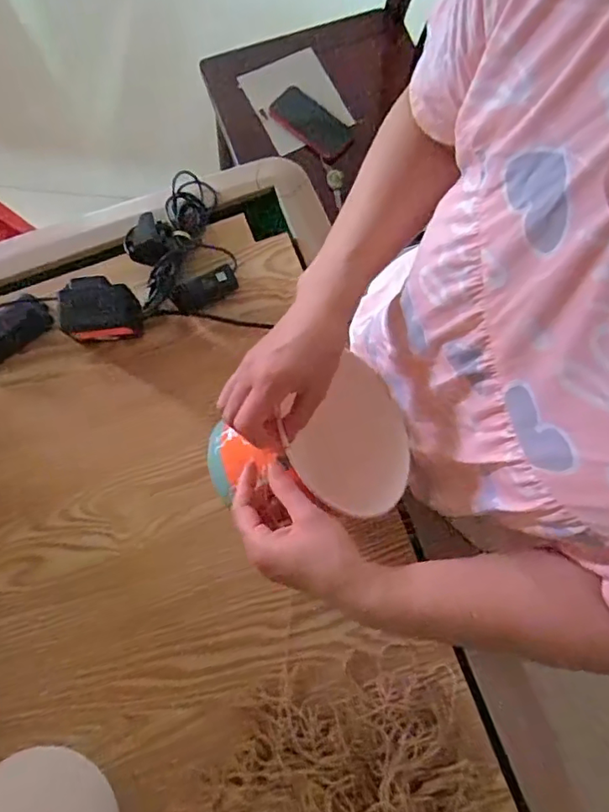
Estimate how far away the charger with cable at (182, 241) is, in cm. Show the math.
Edge pixels: (175, 174), (205, 310)
True size across the view ≈ 16.4 cm
Apparent size = √((205 − 175)² + (310 − 174)²) = 139 px
Focal length ≈ 550 px
Distance = focal length × true size ÷ apparent size = 550 × 16.4 ÷ 139 = 64.9 cm
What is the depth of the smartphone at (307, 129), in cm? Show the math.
Edge pixels: (279, 95), (347, 152)
True size across the view ≈ 17.1 cm
Apparent size = √((347 − 279)² + (152 − 95)²) = 89 px
Distance = focal length × true size ÷ apparent size = 550 × 17.1 ÷ 89 = 105.7 cm
